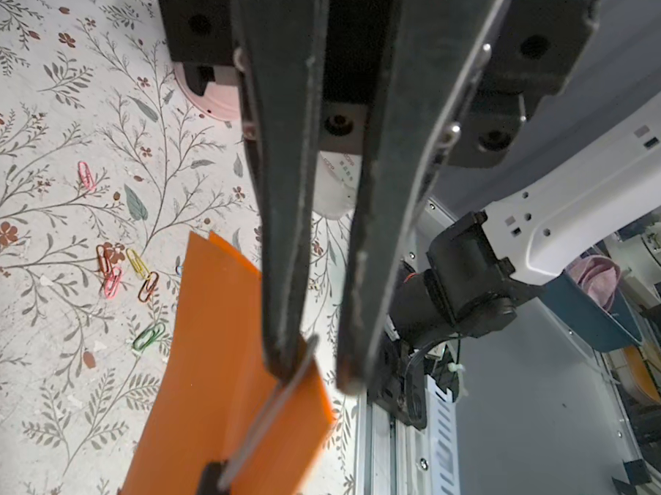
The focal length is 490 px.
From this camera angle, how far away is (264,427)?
8.6cm

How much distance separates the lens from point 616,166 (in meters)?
0.42

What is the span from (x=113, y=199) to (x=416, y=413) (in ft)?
1.10

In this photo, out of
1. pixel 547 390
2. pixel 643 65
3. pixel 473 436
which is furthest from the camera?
pixel 547 390

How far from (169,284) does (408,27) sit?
12.26 inches

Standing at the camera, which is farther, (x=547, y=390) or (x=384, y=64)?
(x=547, y=390)

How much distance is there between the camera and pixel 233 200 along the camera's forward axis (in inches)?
18.39

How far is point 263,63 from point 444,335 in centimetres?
45.1

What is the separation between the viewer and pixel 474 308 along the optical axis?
19.30 inches

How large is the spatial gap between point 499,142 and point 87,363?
261 millimetres

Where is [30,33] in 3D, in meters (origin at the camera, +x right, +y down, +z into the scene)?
(-0.258, -0.173, 0.371)

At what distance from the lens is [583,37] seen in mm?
129

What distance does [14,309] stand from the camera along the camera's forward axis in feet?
0.88

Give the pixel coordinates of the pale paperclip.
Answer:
(265,425)

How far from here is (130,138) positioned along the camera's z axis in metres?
0.40

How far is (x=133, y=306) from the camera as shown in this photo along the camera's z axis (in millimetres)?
332

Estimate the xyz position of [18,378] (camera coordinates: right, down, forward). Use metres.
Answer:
(-0.177, 0.071, 0.255)
